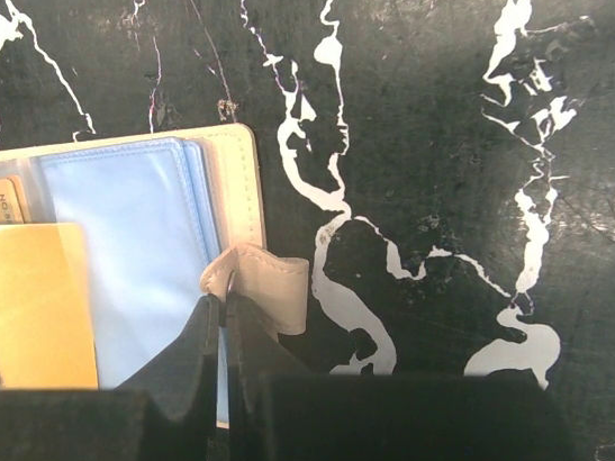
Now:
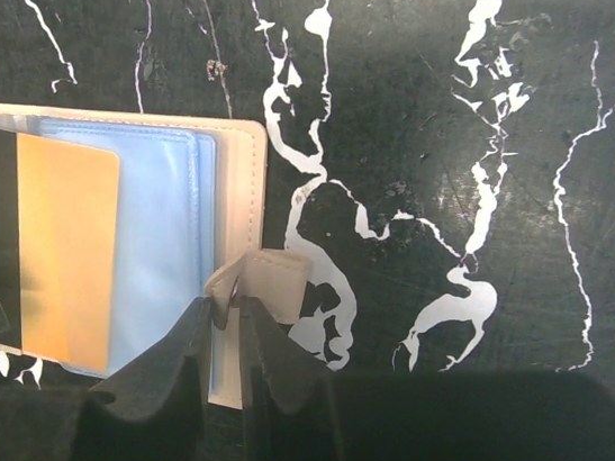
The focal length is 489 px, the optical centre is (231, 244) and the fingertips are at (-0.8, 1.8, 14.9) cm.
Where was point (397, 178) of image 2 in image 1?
[429, 211]
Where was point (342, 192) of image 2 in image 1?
[369, 230]
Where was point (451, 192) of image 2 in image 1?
[492, 225]
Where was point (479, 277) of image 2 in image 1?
[536, 319]
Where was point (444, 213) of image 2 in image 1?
[486, 247]
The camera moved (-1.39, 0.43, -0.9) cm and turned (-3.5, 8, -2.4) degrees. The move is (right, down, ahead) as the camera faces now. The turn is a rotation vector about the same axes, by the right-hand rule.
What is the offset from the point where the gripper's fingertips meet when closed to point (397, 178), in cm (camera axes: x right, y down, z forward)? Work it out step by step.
Same point in image 1: (429, 211)
Lens distortion: small
With the camera's turn undone = (429, 211) rotated by (3.5, -8, 2.4) degrees = (356, 190)
Shift in x = 356 − 397 = -41 px
Pixels from centre = 356 − 231 = 125 px
Depth = (focal length × move right − pixels from centre × move ahead) ÷ shift = (489 × (-1.39) − 125 × (-0.9)) ÷ (-41) = (-679.71 − (-112.5)) ÷ (-41) = -567.21 ÷ (-41) = 13.8 cm
Right of the camera = (x − centre x) × depth ÷ focal length = (397 − 231) × 13.8 ÷ 489 = 4.7 cm
Down from the camera = (y − centre y) × depth ÷ focal length = (178 − 244) × 13.8 ÷ 489 = -1.9 cm
From the fingertips = (right, down, depth) − fingertips = (4.7, -1.9, 13.8) − (-0.8, 1.8, 14.9) = (5.5, -3.7, -1.1) cm
Between the fingers? no
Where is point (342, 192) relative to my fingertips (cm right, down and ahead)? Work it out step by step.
Same point in image 1: (369, 230)
Lens distortion: small
With the camera's turn undone = (369, 230) rotated by (3.5, -8, 2.4) degrees = (299, 205)
Shift in x = 299 − 342 = -43 px
Pixels from centre = 299 − 231 = 68 px
Depth = (focal length × move right − pixels from centre × move ahead) ÷ shift = (489 × (-1.39) − 68 × (-0.9)) ÷ (-43) = (-679.71 − (-61.2)) ÷ (-43) = -618.51 ÷ (-43) = 14.4 cm
Right of the camera = (x − centre x) × depth ÷ focal length = (342 − 231) × 14.4 ÷ 489 = 3.3 cm
Down from the camera = (y − centre y) × depth ÷ focal length = (192 − 244) × 14.4 ÷ 489 = -1.5 cm
From the fingertips = (right, down, depth) − fingertips = (3.3, -1.5, 14.4) − (-0.8, 1.8, 14.9) = (4.1, -3.3, -0.5) cm
Between the fingers? no
